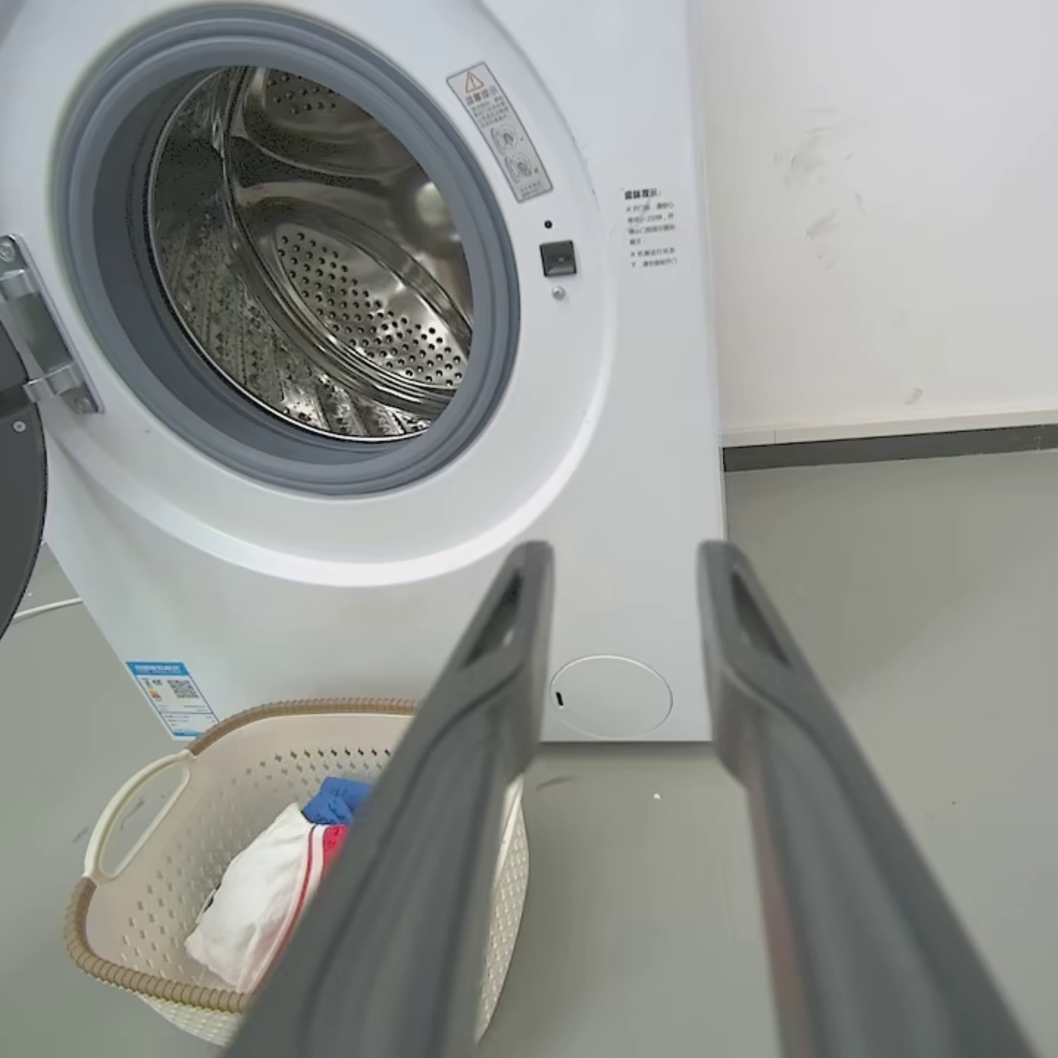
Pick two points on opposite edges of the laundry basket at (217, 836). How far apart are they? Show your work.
Actual span ≈ 23.2 cm
Edges: (130, 991), (292, 703)
Span in pixels = sqrt((292 - 130)^2 + (991 - 703)^2) = 330 px
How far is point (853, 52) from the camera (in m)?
0.877
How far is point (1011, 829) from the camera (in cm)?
60.6
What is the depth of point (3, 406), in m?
0.522
